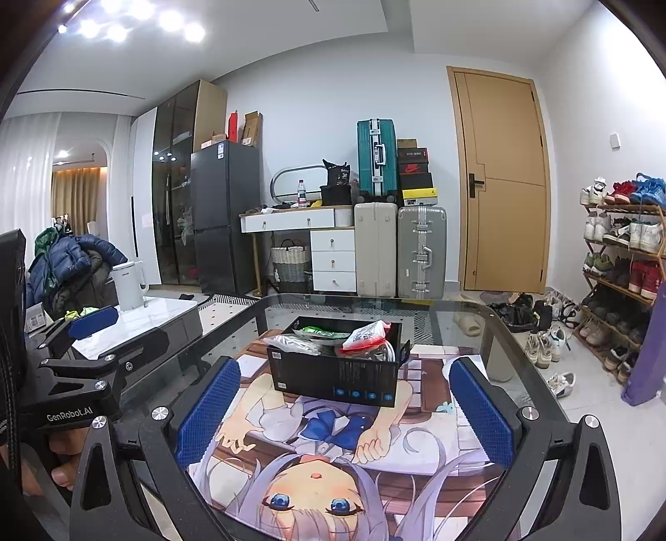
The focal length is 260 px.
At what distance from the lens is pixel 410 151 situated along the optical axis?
1687 mm

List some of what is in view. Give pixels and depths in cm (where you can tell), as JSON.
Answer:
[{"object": "glass table", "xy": [478, 316]}, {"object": "black cardboard box", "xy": [341, 374], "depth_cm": 31.3}, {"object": "red-and-white pouch", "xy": [366, 335], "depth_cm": 31.1}, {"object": "green packet", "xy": [320, 330]}, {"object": "anime-print mat", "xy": [333, 478], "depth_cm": 20.4}, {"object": "clear grey bag", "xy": [291, 343]}]

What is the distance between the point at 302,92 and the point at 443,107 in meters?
1.36

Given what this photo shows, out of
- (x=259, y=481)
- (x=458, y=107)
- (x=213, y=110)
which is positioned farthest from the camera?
(x=213, y=110)

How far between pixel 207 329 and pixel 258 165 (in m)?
1.66

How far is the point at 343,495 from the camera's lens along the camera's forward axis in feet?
0.60

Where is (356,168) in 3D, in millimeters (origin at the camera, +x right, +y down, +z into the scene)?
(96, -1062, 2092)

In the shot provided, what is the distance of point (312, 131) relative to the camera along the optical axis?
207.6cm

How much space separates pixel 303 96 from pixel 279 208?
1.25 m

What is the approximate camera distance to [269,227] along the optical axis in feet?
6.37

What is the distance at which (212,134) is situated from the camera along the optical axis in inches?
83.36

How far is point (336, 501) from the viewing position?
0.18 metres

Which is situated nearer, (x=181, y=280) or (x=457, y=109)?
(x=457, y=109)

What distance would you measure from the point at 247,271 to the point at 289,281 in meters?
0.44

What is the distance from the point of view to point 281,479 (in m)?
0.20

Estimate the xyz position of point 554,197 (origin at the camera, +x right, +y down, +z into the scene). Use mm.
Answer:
(1921, -831, 1651)

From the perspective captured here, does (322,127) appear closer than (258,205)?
Yes

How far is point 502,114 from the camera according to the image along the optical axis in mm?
1581
